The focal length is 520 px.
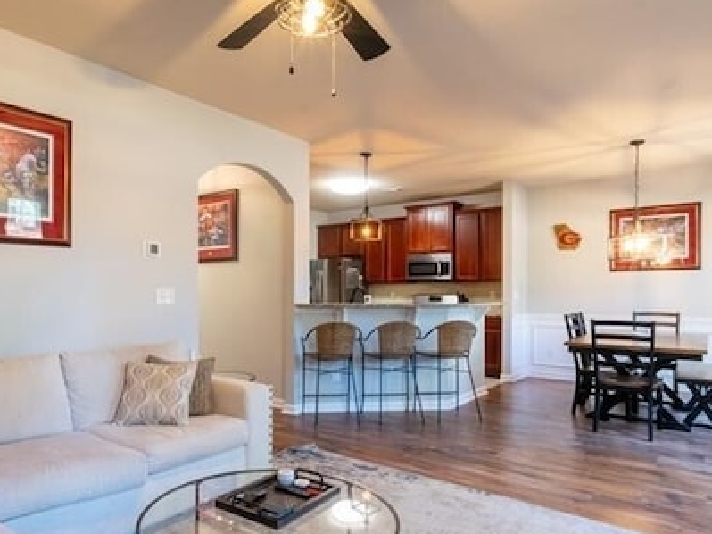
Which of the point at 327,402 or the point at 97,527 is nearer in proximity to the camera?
the point at 97,527

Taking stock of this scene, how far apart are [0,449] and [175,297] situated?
174 centimetres

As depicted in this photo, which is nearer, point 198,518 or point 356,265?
point 198,518

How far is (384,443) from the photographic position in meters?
4.12

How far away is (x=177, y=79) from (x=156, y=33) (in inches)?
25.5

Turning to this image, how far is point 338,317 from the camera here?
16.8 feet

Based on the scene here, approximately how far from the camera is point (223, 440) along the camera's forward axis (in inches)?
108

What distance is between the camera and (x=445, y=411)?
529 cm

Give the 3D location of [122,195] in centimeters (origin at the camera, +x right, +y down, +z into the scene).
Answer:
(-160, -49, 338)

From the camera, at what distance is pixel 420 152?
18.1 feet

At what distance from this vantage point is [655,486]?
11.3 ft

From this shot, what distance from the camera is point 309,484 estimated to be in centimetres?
209

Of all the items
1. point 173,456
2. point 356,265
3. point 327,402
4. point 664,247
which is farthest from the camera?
point 356,265

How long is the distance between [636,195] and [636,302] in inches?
53.4

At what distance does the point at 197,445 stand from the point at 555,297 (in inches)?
240

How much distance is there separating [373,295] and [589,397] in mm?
3723

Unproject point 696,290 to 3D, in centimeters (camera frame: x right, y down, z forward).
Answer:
(396, 30, 670)

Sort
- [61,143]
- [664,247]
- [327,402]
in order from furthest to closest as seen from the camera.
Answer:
[664,247]
[327,402]
[61,143]

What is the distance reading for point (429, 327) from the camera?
5.45m

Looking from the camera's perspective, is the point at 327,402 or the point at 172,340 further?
the point at 327,402

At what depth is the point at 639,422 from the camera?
199 inches

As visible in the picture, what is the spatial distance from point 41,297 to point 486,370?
234 inches

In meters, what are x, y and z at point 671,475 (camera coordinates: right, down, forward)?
(2.06, 1.40, 3.66)
